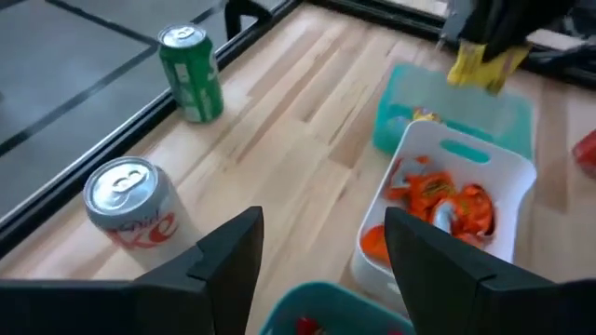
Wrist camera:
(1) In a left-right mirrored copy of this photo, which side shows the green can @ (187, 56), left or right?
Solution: Right.
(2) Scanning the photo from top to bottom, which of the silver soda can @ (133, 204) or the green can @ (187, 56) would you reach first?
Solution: The green can.
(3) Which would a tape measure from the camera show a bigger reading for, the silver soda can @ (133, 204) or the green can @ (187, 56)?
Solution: The green can.
